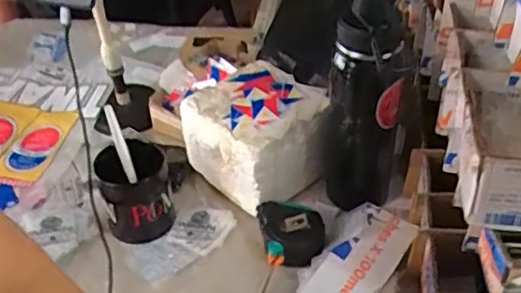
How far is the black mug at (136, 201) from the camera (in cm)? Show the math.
Edges: (126, 139), (156, 239)
Real size ~ 12.2 cm
Size in pixels = sqrt((156 - 126)**2 + (239 - 139)**2) = 104 px
Focal length ~ 620 px
Distance = focal length * real size / size in pixels = 620 * 12.2 / 104 = 72.7 cm
